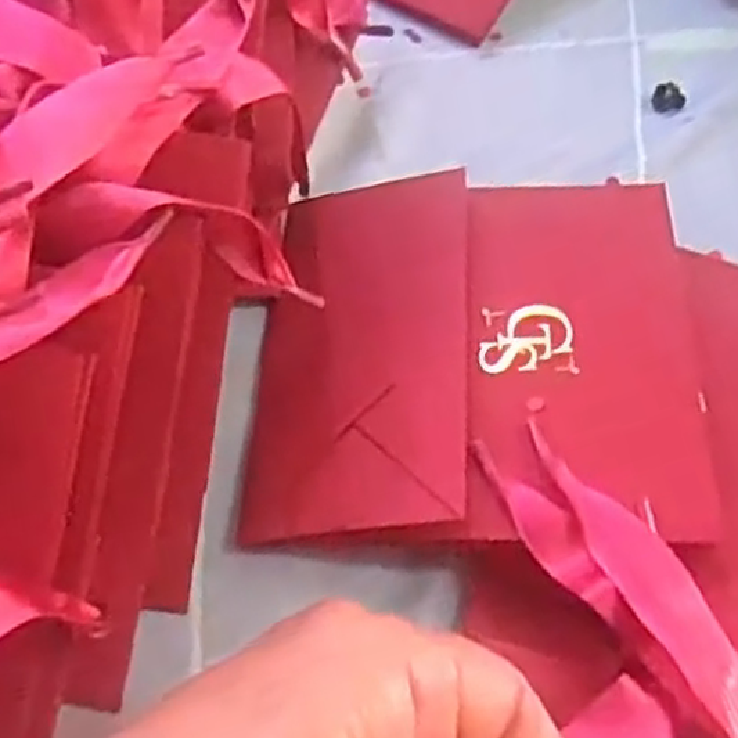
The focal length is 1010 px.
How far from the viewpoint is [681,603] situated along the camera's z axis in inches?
10.53

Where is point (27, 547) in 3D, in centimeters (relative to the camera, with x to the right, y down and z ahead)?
(-8.3, 4.3, 24.7)

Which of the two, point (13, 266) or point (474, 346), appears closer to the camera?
point (13, 266)

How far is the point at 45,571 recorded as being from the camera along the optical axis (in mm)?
248

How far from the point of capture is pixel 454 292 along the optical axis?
332 mm

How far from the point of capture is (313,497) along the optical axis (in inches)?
11.86

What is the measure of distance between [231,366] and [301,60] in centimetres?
12.5

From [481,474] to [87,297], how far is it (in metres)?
0.13

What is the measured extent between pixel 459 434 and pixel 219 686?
131mm

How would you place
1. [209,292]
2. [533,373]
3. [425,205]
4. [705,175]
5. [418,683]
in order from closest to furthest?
1. [418,683]
2. [209,292]
3. [533,373]
4. [425,205]
5. [705,175]

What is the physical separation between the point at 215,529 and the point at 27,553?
0.07 meters

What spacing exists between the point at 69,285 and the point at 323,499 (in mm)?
100

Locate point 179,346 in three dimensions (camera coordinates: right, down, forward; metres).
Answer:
(-0.053, -0.006, 0.278)

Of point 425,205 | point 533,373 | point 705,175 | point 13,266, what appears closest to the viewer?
point 13,266

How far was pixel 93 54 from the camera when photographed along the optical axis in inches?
11.13

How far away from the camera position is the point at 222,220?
11.01 inches

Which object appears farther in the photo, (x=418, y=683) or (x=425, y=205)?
(x=425, y=205)

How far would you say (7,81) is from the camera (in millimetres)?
271

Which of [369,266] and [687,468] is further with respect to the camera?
[369,266]

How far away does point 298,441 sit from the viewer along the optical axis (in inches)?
12.42

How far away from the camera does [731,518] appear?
0.969 ft

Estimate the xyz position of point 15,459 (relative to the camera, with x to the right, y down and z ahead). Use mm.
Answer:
(-86, 22, 245)

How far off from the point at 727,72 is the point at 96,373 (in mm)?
330
